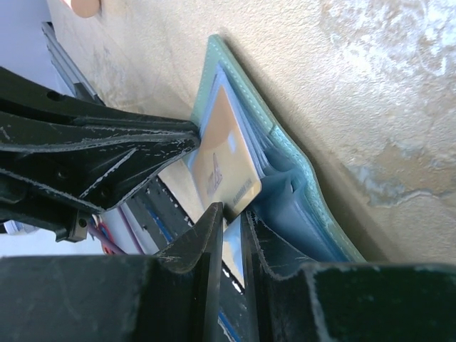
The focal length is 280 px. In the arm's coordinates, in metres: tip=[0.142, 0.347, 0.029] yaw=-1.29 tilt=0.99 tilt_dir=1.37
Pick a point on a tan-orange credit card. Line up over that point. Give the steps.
Tan-orange credit card: pixel (225, 174)
Where the gripper would land: (230, 209)
Offset right in the image: about -0.005 m
Offset up in the image: about 0.018 m
Image right, in the arm's axes = (cos(yaw), sin(yaw)) = (cos(-1.29), sin(-1.29)) = (0.277, -0.961)
Image up, in the arm's axes = (-sin(yaw), cos(yaw)) = (0.961, 0.277)
Move = offset right * image right + offset up * image up = -0.005 * (0.277, -0.961) + 0.018 * (0.961, 0.277) = (0.016, 0.010) m
New position = tip + move = (0.142, 0.347) + (0.016, 0.010) = (0.158, 0.357) m
Length of the move = sqrt(0.016^2 + 0.010^2) = 0.019 m
Already lined up (within 0.02 m)? 0.019 < 0.02, so yes
